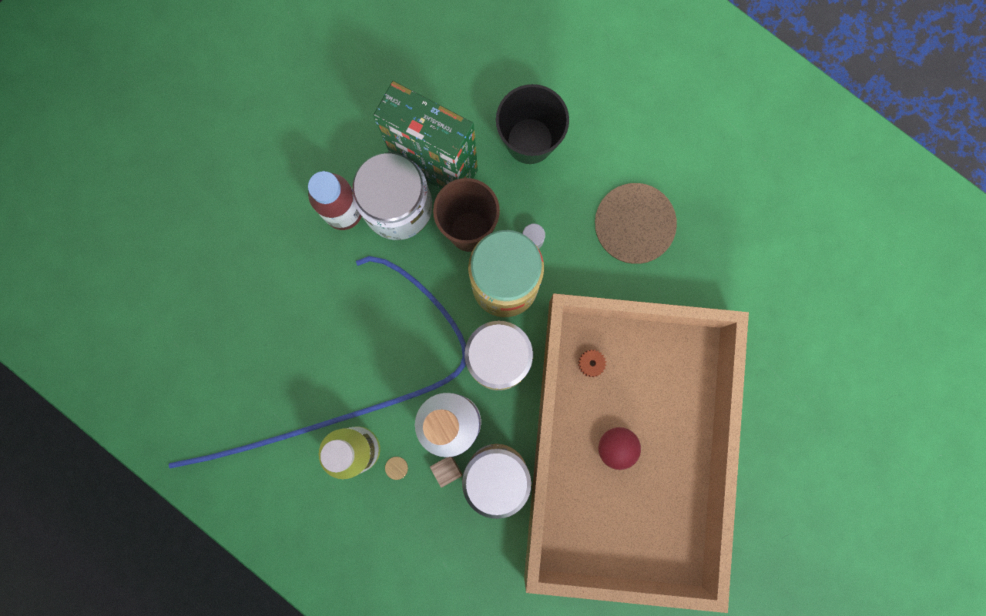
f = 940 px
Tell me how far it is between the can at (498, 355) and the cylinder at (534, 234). about 16.8 centimetres
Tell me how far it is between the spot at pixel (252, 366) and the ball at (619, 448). about 40.7 centimetres
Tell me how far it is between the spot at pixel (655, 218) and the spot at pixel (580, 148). about 11.5 centimetres
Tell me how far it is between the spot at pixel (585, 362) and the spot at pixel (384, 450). about 23.8 centimetres
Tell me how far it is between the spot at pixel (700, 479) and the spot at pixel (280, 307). about 49.5 centimetres
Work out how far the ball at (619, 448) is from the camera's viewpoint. about 97.2 centimetres
